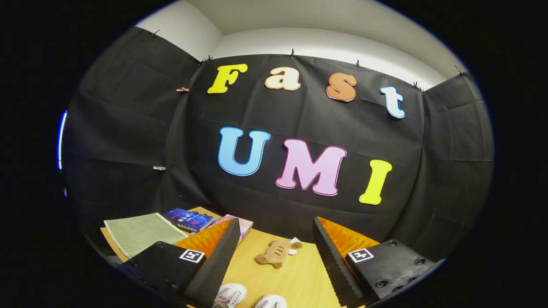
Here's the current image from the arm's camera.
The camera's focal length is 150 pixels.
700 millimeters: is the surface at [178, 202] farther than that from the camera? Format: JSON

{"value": true}

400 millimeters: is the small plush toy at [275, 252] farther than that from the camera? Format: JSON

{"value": true}

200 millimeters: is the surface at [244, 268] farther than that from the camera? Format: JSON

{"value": true}

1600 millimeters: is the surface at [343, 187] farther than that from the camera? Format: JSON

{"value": false}

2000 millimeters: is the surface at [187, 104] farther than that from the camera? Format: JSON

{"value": false}

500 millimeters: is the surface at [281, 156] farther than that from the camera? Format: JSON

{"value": true}

